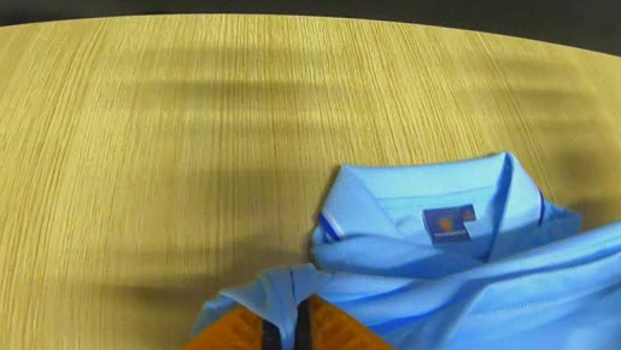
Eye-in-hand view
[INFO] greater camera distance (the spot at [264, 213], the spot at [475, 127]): spot at [475, 127]
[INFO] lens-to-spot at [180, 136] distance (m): 0.254
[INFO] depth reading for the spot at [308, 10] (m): 0.300
